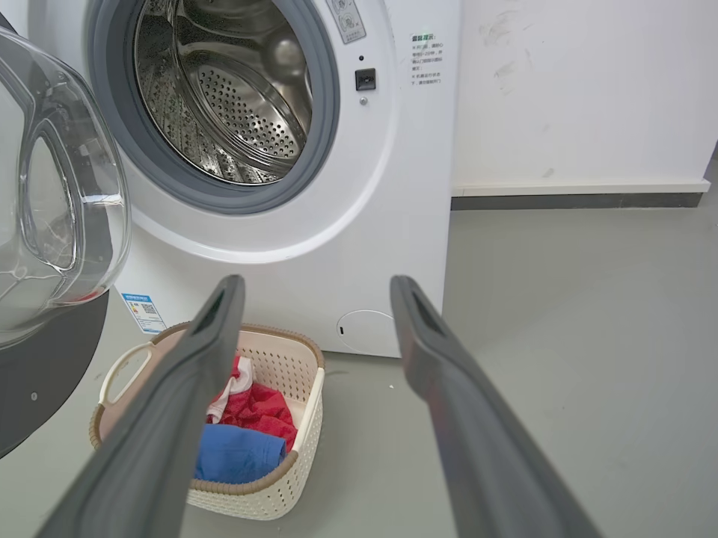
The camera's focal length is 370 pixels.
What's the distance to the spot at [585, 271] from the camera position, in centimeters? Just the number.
87.4
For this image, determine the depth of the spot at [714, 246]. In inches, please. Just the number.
35.6
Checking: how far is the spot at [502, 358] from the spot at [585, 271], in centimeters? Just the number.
33.4
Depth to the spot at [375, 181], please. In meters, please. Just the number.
0.470
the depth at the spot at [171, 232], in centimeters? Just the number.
58.3
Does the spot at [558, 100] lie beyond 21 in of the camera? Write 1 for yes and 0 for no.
1
